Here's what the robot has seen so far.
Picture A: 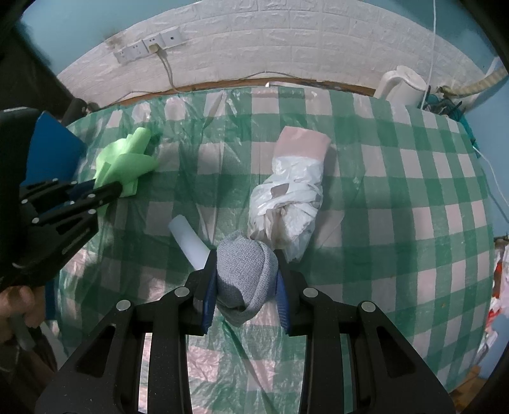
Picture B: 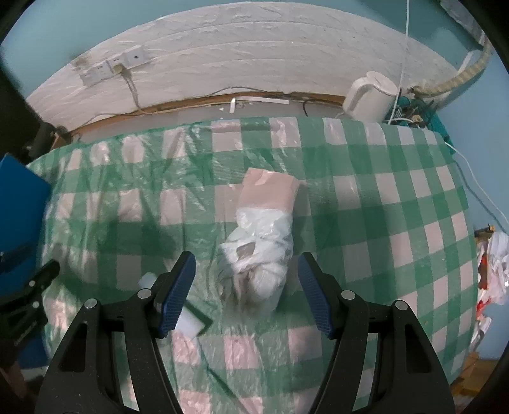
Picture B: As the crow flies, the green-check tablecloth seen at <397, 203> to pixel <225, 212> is 18.8 centimeters.
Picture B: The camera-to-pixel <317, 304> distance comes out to 7.7 centimeters.
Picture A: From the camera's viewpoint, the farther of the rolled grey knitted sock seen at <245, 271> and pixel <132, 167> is pixel <132, 167>.
